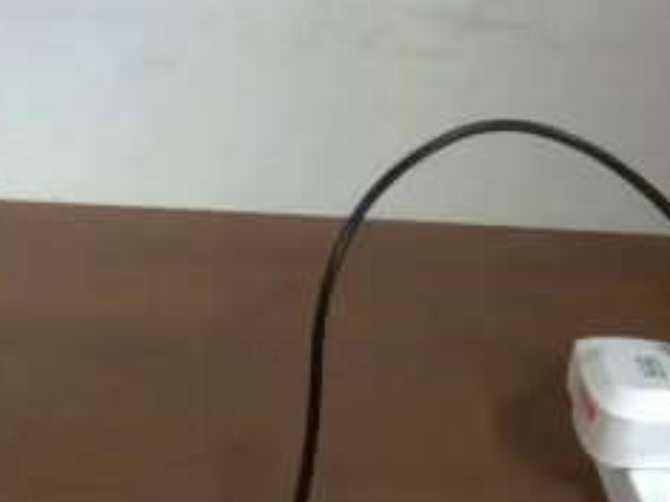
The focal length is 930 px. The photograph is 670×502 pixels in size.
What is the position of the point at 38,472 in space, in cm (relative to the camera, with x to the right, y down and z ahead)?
(-12.2, 9.1, 37.3)

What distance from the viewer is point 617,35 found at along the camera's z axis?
1.911ft

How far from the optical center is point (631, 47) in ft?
1.919

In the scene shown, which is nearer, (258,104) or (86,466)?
(86,466)

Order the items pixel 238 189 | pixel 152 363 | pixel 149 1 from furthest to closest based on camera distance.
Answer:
pixel 238 189
pixel 149 1
pixel 152 363

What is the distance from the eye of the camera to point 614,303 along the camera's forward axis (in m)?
0.543

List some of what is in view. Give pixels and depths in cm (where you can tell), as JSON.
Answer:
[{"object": "tall arch", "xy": [315, 389]}, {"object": "white adapter", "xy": [668, 395], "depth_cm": 35.0}]

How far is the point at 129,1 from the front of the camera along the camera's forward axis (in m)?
0.569

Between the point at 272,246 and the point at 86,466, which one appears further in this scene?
the point at 272,246

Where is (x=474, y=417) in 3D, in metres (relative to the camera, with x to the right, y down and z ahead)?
(0.065, 0.078, 0.430)

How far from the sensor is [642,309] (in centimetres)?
53.8

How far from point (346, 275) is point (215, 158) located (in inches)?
4.98

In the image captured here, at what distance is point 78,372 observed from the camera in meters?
0.441

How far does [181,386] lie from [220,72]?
0.759ft

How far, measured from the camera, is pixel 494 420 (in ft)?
1.408

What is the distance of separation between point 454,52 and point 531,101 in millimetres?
59

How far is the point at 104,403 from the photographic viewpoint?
1.379ft

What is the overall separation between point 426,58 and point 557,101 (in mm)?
89
